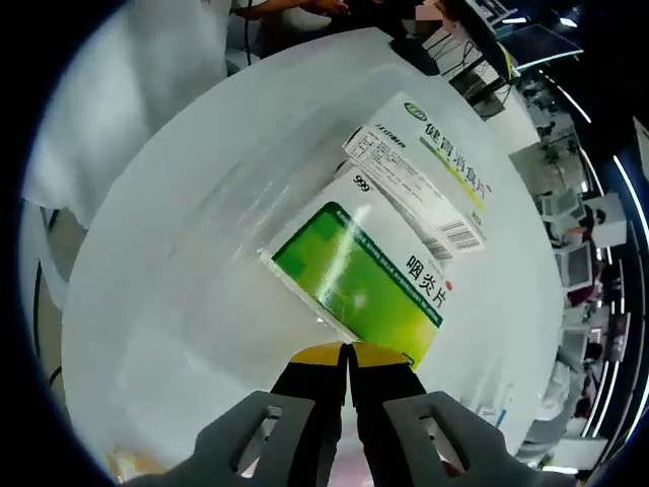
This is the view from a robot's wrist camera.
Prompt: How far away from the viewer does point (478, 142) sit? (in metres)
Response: approx. 0.292 meters

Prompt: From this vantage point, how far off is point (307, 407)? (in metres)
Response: approx. 0.055 meters

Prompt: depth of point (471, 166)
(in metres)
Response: approx. 0.136 meters

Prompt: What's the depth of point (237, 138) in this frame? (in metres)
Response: approx. 0.129 meters

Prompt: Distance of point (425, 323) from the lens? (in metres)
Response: approx. 0.128 meters

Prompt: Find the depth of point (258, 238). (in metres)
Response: approx. 0.127 meters

